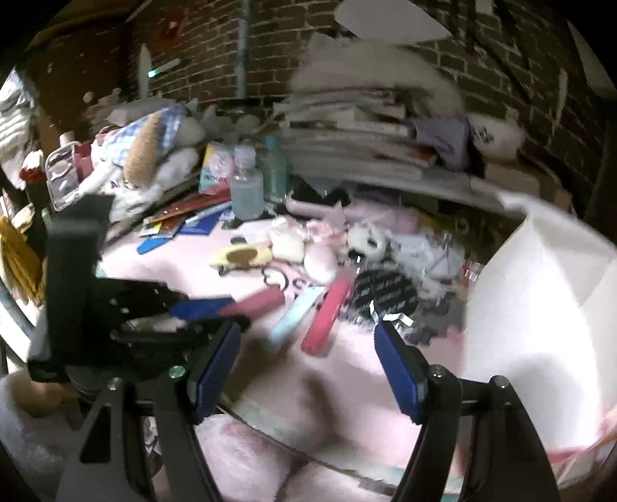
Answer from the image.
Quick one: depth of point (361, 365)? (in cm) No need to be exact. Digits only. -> 18
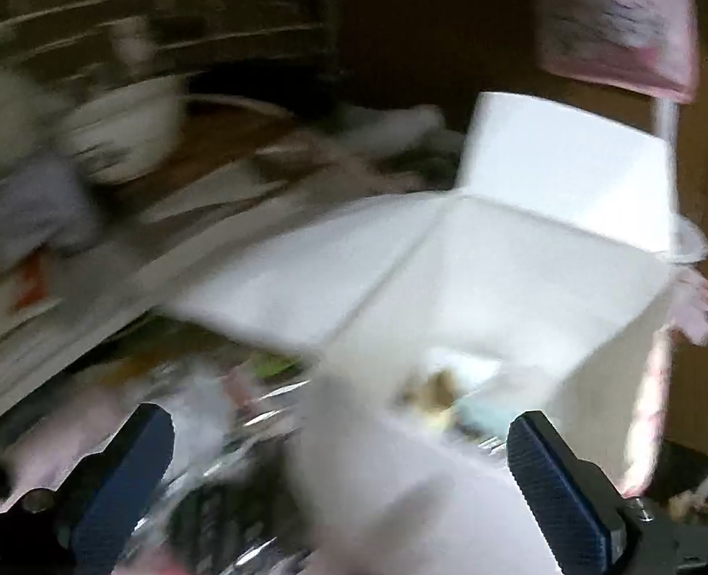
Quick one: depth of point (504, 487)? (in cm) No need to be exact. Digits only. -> 13
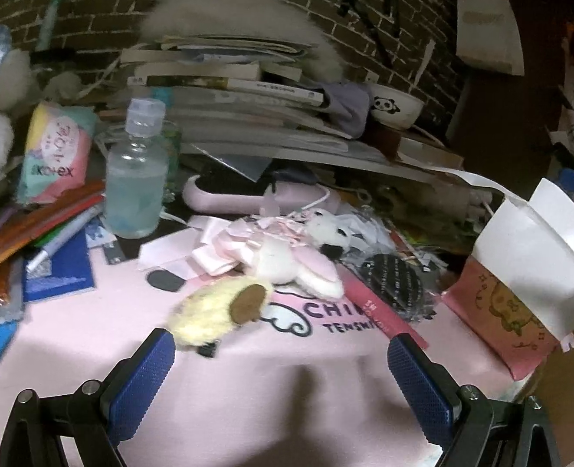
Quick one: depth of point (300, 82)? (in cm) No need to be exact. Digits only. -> 36
